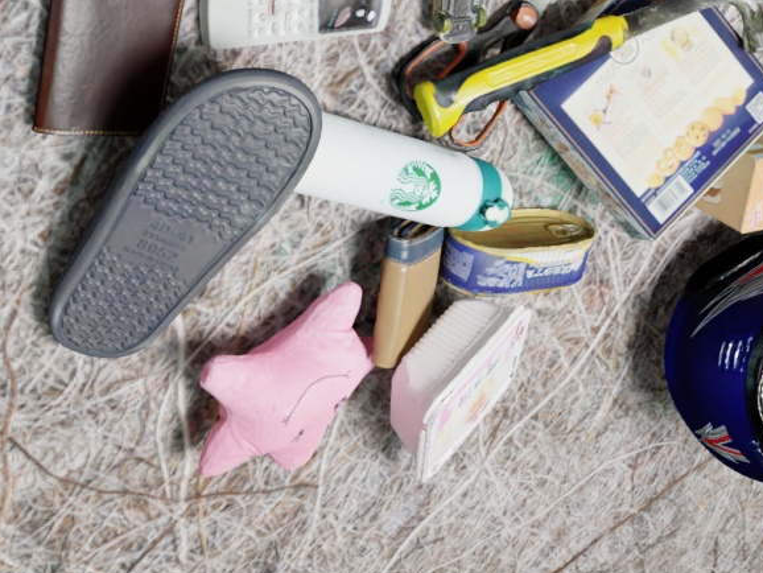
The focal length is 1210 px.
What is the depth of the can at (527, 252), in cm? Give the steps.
Edge pixels: (442, 252), (590, 252)
True size: about 13.0 cm
Apparent size = 590 - 442 = 148 px
Depth = focal length * true size / apparent size = 1210 * 13.0 / 148 = 106.3 cm
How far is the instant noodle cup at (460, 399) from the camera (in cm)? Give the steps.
Edge pixels: (526, 307), (405, 447)
True size: about 16.0 cm
Apparent size = sqrt((526 - 405)^2 + (447 - 307)^2) = 185 px
Depth = focal length * true size / apparent size = 1210 * 16.0 / 185 = 104.6 cm
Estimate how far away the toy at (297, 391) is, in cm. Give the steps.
Edge pixels: (199, 466), (373, 365)
True size: about 16.5 cm
Apparent size = sqrt((373 - 199)^2 + (466 - 365)^2) = 201 px
Depth = focal length * true size / apparent size = 1210 * 16.5 / 201 = 99.3 cm
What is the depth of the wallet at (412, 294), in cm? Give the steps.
Edge pixels: (415, 222), (391, 368)
True size: about 12.4 cm
Apparent size = sqrt((415 - 391)^2 + (368 - 222)^2) = 148 px
Depth = focal length * true size / apparent size = 1210 * 12.4 / 148 = 101.4 cm
